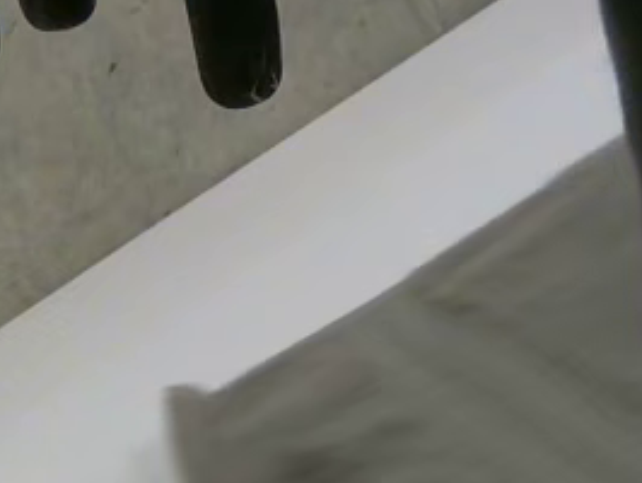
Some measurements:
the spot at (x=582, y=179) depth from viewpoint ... 0.406 m.
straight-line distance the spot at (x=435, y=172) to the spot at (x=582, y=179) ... 0.095 m.
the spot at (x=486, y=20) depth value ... 0.663 m.
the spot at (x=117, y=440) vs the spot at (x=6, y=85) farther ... The spot at (x=6, y=85).
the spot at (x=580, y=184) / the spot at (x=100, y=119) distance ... 0.320 m.
